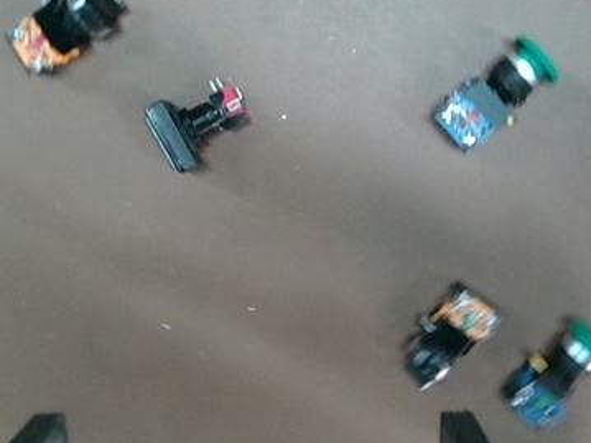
(1) Give an estimate of the distance between pixel 389,341 and pixel 384,86. (Unit: millimeters) Just the number.
Solution: 187
(2) Say the depth of pixel 12,308. (Unit: millimeters) Just the number.
Solution: 499
(3) Measure pixel 381,155 to pixel 12,308, straight line. (Unit: millimeters) Just the number.
Solution: 308
(4) From the camera, how far is pixel 384,86, in millimeters? Just the number.
Solution: 437
